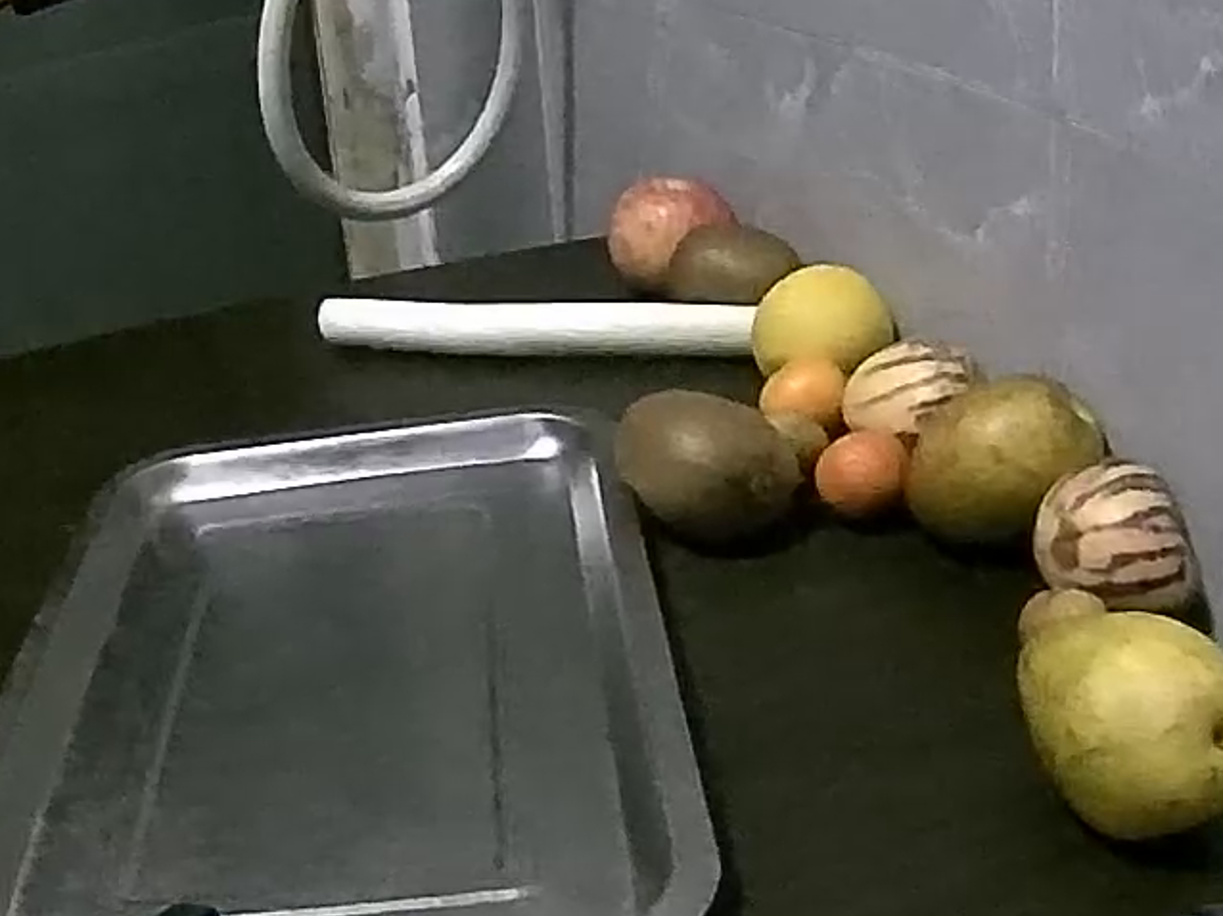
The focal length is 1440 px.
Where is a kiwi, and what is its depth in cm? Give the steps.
Position in the image: (712, 466)
Opposite edges: (618, 468), (800, 468)
Span in the image = 800 - 618 = 182 px
Actual span ≈ 6.1 cm
Distance from the camera = focal length × actual span / span in the image = 1440 × 6.1 / 182 = 48.3 cm
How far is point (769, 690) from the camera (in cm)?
42.0
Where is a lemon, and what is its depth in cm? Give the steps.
Position in the image: (821, 319)
Opposite edges: (755, 321), (893, 315)
Span in the image = √((893 - 755)² + (321 - 315)²) = 138 px
Actual span ≈ 5.5 cm
Distance from the camera = focal length × actual span / span in the image = 1440 × 5.5 / 138 = 57.4 cm
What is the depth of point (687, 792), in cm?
35.8
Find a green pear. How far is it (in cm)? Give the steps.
Position in the image: (1003, 462)
Opposite edges: (923, 528), (1064, 387)
Span in the image = √((1064 - 923)² + (528 - 387)²) = 199 px
Actual span ≈ 6.5 cm
Distance from the camera = focal length × actual span / span in the image = 1440 × 6.5 / 199 = 47.0 cm
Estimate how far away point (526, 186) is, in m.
1.011
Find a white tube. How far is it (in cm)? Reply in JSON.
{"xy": [539, 328], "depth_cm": 62.9}
